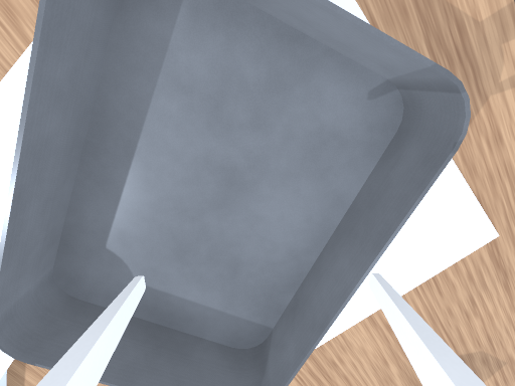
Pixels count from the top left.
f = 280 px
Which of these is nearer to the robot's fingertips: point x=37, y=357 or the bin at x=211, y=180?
bin at x=211, y=180
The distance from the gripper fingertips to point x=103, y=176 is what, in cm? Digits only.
17.4
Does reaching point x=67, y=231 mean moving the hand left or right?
left
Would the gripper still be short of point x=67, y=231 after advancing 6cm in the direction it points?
Yes.
